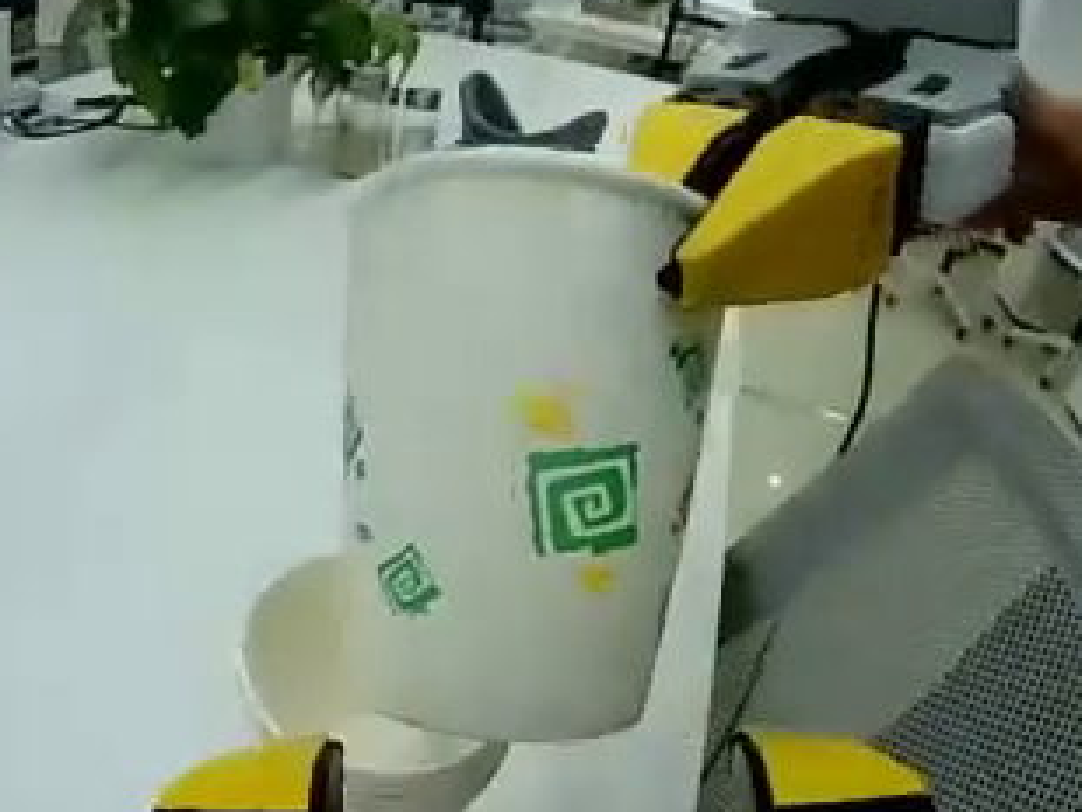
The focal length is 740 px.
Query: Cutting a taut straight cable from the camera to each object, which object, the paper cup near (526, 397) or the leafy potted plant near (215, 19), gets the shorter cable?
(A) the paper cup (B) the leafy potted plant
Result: (A)
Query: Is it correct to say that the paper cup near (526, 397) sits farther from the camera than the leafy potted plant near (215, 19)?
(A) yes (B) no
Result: (B)
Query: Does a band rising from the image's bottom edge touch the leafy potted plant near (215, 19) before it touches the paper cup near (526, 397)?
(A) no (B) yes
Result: (A)
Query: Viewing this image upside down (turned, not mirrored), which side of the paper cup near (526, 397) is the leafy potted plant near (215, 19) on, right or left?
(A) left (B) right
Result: (B)
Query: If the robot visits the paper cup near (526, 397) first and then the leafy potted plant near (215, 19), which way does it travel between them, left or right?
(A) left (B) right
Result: (A)
